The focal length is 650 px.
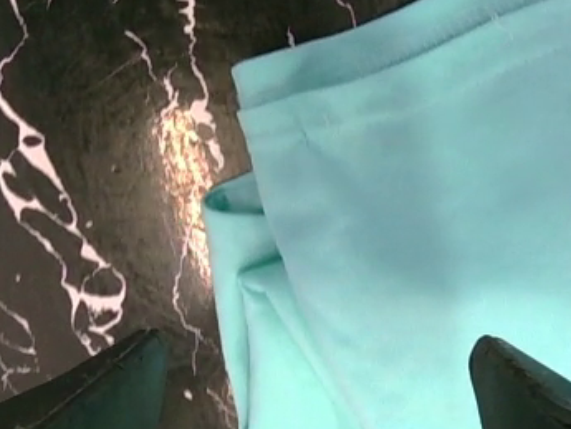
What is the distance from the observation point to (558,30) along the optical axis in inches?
8.09

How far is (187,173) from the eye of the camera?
254 millimetres

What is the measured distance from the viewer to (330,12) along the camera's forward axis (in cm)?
23.6

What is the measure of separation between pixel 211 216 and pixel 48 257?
7.5 centimetres

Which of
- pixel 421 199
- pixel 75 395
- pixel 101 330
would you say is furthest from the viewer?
pixel 101 330

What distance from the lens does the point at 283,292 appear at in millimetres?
233

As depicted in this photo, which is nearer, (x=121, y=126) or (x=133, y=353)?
(x=133, y=353)

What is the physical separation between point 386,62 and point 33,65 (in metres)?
0.130

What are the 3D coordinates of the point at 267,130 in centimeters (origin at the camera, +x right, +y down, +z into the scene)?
(-0.6, -2.7, 21.4)

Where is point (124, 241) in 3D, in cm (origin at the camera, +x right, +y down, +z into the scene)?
(-6.4, 1.1, 26.3)

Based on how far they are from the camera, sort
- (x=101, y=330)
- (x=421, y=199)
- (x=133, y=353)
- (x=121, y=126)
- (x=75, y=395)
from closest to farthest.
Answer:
(x=75, y=395) < (x=133, y=353) < (x=421, y=199) < (x=121, y=126) < (x=101, y=330)

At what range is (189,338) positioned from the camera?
27.2 cm

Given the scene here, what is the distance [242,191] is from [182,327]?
6.6cm

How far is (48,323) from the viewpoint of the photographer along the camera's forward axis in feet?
0.902

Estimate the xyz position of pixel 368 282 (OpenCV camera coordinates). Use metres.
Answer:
(0.027, 0.023, 0.212)

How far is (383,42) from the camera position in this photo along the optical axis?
0.720 feet

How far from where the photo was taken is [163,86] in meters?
0.247

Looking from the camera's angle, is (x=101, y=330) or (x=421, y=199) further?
(x=101, y=330)

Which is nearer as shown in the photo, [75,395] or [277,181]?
[75,395]

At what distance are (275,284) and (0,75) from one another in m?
0.129

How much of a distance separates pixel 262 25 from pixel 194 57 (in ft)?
0.090

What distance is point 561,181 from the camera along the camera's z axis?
20.3 cm

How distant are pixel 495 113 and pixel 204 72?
0.106 m
